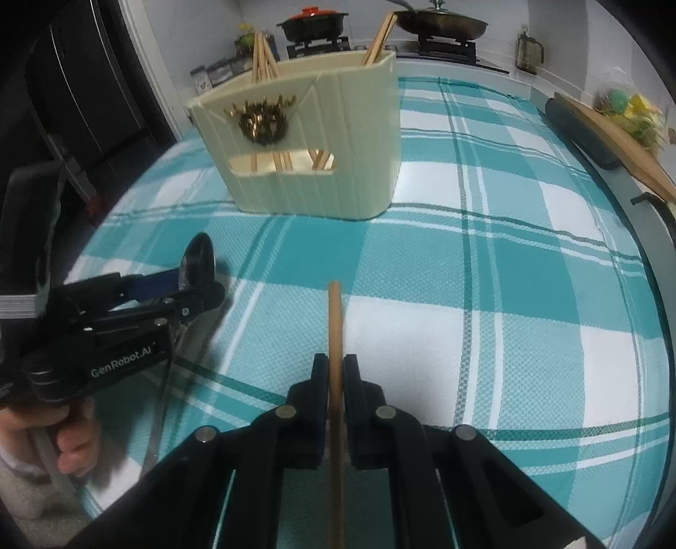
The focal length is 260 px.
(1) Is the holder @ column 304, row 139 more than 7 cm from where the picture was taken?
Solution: yes
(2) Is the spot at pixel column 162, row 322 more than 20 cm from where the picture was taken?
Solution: no
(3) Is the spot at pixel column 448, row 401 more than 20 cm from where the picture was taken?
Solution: no
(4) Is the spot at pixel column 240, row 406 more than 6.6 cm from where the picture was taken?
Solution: yes
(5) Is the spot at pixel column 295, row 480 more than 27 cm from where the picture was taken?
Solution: no
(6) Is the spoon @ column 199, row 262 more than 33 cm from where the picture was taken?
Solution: no
